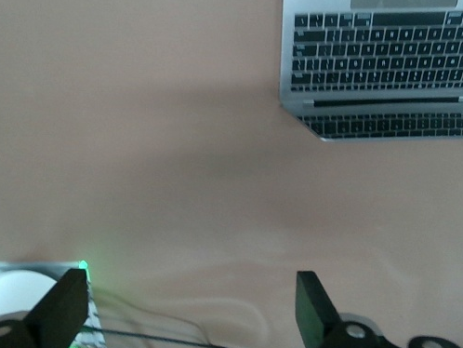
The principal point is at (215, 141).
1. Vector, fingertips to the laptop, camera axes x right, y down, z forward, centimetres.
(24.5, -19.2, 30.2)
